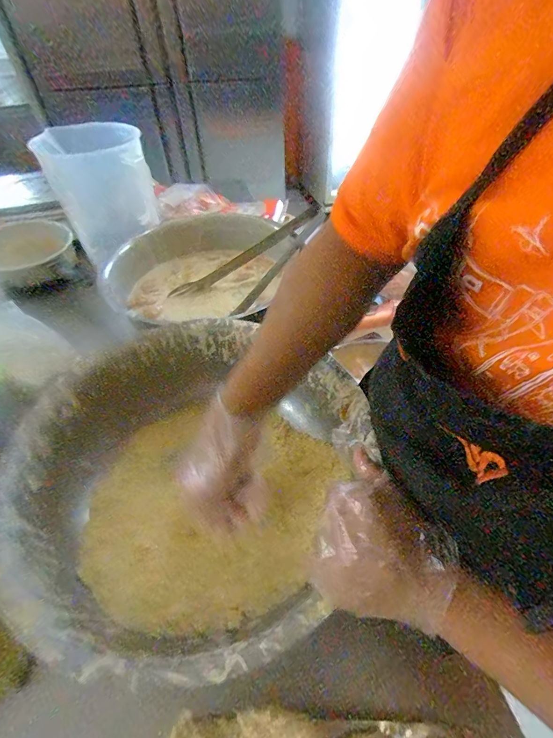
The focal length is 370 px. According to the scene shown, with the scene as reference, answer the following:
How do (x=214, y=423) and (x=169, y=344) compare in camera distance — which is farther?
(x=214, y=423)

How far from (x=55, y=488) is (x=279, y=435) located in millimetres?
273

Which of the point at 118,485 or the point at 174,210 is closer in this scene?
the point at 118,485

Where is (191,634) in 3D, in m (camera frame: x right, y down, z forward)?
(-0.083, 0.262, 0.371)

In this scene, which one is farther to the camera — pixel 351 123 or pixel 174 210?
pixel 351 123

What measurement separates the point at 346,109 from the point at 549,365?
193.8cm

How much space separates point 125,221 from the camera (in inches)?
36.89

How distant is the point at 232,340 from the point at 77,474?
247 mm

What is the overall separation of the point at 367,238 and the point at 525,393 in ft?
0.759

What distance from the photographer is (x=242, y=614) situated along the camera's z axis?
0.384 metres

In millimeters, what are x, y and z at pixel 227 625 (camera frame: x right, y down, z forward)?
(-49, 260, 380)

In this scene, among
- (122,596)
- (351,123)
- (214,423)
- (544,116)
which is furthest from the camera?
(351,123)

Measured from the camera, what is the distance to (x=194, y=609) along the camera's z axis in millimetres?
384

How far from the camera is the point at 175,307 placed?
66.8 cm

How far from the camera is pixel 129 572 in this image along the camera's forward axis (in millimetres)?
398

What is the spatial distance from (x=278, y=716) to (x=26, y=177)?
1.194 metres

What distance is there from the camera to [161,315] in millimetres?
655

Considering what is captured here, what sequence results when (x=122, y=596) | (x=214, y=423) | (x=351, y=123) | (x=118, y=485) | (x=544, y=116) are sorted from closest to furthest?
(x=544, y=116) < (x=122, y=596) < (x=118, y=485) < (x=214, y=423) < (x=351, y=123)

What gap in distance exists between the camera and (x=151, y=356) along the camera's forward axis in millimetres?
492

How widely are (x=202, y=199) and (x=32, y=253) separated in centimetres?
42.1

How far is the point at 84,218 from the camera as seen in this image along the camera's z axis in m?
0.819

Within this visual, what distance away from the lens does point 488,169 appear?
185 millimetres

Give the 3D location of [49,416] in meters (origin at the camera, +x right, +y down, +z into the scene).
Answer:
(-0.251, 0.052, 0.420)
